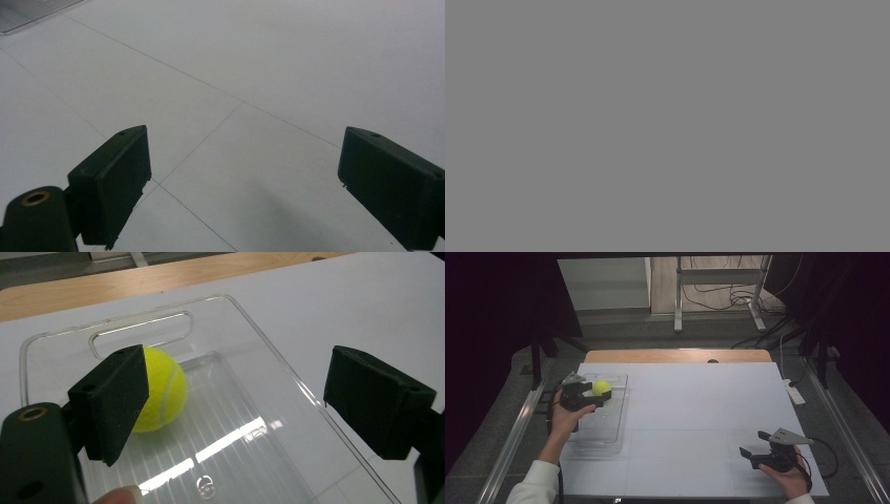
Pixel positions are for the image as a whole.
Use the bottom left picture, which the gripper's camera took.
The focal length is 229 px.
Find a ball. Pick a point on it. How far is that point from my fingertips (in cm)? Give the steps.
Where the fingertips would meet: pixel (232, 368), depth ≈ 10.8 cm
Ball: pixel (162, 390), depth ≈ 16.0 cm
Forward = object depth - fingertip depth = 16.0 - 10.8 = 5.2 cm
Right of the fingertips ≈ -4.6 cm
Down from the fingertips ≈ 1.3 cm
Straight-line distance = sqrt(forward^2 + right^2 + down^2) = sqrt(5.2^2 + (-4.6)^2 + 1.3^2) = 7.1 cm
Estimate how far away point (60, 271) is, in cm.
144.7
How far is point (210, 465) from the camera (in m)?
0.189
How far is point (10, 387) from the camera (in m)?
0.212
